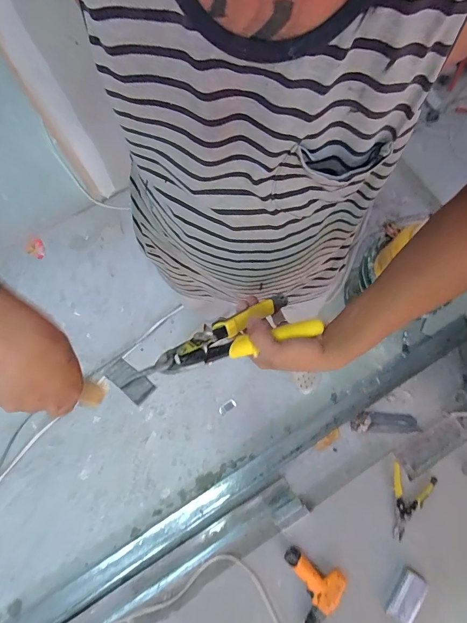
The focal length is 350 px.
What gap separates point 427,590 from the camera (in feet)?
3.69

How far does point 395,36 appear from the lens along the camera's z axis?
19.0cm

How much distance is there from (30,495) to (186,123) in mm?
1411

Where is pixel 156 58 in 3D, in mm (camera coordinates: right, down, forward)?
(-51, -167, 228)

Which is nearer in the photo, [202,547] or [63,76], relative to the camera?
[63,76]

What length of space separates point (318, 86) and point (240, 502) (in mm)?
1287

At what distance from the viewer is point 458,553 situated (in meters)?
1.16

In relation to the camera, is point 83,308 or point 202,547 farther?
point 83,308

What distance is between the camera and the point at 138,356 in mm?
1359

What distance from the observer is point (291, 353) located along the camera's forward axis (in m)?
0.40

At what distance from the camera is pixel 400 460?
1.24m

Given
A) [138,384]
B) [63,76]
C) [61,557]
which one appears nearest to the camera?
[138,384]

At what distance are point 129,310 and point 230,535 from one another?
91.2cm

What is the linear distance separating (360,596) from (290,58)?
1.42 metres

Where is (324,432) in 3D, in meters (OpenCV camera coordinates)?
(0.339, 0.453, 1.289)

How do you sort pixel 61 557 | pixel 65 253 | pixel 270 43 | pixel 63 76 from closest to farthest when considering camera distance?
pixel 270 43, pixel 63 76, pixel 61 557, pixel 65 253

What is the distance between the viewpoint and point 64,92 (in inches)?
40.10

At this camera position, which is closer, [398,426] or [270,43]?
[270,43]

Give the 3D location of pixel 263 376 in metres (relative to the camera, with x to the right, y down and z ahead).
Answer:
(0.119, 0.254, 1.354)

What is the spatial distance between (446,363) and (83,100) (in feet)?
5.32

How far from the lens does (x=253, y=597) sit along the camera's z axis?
3.664 feet

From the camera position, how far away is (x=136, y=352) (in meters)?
1.37

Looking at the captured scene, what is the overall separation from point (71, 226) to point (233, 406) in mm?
1040
